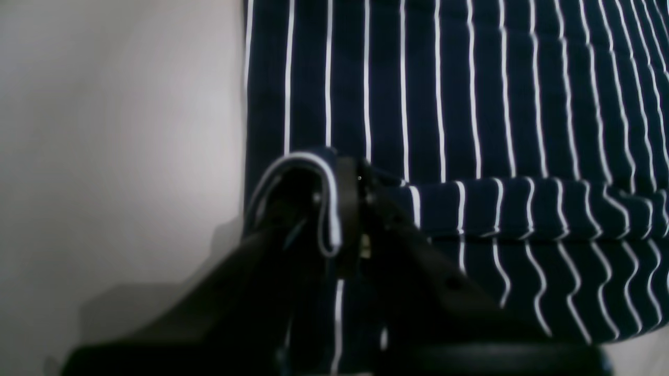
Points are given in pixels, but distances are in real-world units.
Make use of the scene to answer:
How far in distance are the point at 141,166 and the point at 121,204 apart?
0.024 meters

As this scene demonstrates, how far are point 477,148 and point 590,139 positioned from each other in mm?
93

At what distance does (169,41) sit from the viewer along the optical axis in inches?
7.00

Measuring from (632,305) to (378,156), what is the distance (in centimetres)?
20.5

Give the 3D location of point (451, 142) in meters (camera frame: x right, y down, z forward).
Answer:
(0.074, -0.032, 0.189)

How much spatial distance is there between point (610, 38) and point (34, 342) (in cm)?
43.8

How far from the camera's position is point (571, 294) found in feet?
0.618

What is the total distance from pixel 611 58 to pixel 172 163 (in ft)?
1.083

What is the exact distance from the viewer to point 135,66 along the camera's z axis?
0.568ft

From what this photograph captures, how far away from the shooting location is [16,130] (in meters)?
0.160

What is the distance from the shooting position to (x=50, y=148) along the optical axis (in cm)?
16.1

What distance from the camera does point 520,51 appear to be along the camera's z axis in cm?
21.0

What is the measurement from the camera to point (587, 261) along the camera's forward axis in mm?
193

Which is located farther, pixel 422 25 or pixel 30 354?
pixel 422 25

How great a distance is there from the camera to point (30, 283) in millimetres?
150

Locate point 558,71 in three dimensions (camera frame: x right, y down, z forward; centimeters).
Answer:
(16.5, -9.0, 21.1)

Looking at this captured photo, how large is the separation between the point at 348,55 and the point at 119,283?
194 mm

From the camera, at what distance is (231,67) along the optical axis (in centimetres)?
18.0

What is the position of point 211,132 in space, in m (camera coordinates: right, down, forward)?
(-0.078, -0.036, 0.174)
